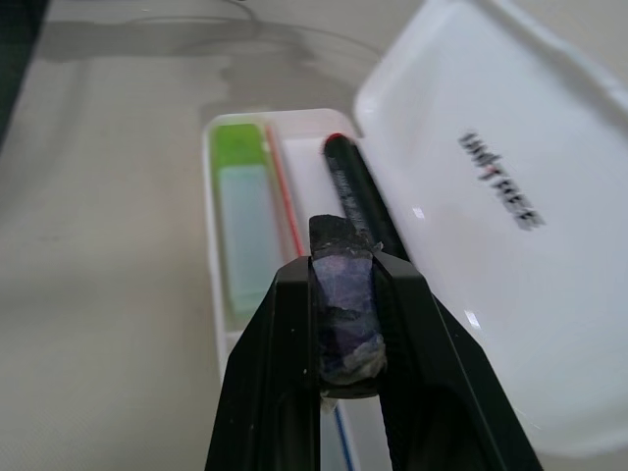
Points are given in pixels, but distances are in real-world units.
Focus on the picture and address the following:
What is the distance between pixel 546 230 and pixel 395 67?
0.12m

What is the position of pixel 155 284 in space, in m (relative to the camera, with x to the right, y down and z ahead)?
(-0.066, 0.021, 0.167)

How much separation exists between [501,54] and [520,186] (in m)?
0.06

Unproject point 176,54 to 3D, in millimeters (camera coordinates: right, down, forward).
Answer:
(-90, -123, 261)

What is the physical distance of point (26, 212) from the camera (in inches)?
7.02

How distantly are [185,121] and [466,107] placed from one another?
0.15 m

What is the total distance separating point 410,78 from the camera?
196 mm

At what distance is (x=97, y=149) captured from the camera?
0.20 metres

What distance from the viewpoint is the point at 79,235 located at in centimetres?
17.4

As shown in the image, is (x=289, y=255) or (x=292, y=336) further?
(x=289, y=255)

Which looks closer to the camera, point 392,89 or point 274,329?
point 274,329

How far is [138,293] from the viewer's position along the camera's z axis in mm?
163

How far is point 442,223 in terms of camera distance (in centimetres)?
16.8

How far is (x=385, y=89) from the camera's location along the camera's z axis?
0.21m

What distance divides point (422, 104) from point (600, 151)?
3.37 inches

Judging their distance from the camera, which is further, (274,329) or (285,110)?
(285,110)

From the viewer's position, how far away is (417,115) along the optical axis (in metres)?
0.19

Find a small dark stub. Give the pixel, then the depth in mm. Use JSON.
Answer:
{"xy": [344, 299], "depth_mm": 79}
